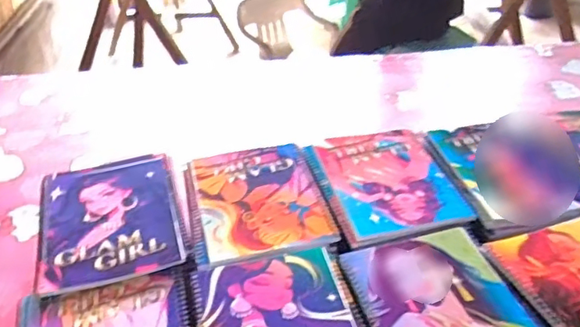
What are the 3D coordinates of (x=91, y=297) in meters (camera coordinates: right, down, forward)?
(-0.201, 0.136, 0.554)

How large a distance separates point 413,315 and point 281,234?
172mm

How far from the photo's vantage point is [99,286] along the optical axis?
0.565 metres

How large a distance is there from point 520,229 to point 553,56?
0.774 metres

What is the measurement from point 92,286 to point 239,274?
0.151 meters

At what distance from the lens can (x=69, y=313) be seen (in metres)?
0.538

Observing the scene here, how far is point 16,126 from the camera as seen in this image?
1017 mm

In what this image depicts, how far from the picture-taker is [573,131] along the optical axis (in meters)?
0.780

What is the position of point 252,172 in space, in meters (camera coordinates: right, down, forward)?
(-0.050, 0.012, 0.717)

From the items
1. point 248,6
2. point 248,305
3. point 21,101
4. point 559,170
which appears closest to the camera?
point 248,305

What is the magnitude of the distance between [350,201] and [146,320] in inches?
10.75

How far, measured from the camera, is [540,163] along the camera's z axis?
70.6 cm

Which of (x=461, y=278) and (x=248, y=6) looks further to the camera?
(x=248, y=6)

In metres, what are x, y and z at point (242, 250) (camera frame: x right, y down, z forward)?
(-0.052, 0.096, 0.606)

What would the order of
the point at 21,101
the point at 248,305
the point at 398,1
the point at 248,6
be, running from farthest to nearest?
the point at 248,6, the point at 398,1, the point at 21,101, the point at 248,305

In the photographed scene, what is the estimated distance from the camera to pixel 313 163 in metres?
0.730

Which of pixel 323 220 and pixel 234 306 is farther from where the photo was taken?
pixel 323 220

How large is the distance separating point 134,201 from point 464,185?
16.02 inches

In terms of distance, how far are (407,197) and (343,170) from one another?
92 millimetres

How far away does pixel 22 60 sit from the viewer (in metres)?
2.323

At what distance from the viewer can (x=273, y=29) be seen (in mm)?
2528

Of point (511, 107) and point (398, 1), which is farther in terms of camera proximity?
point (398, 1)

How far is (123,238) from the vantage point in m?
0.614
